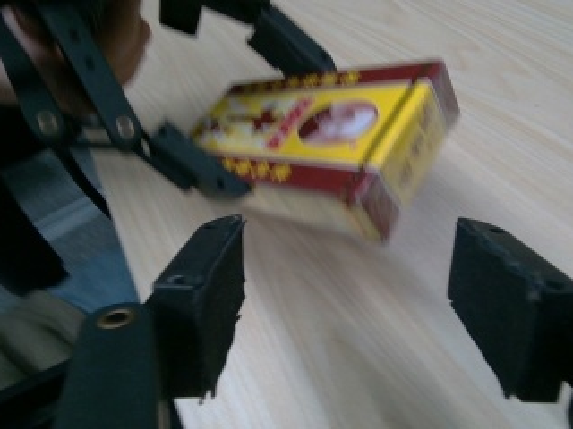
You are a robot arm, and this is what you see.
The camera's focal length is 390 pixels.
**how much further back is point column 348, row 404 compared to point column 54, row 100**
approximately 25 millimeters

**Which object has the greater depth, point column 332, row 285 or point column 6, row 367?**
point column 6, row 367

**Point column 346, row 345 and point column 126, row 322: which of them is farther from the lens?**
point column 346, row 345

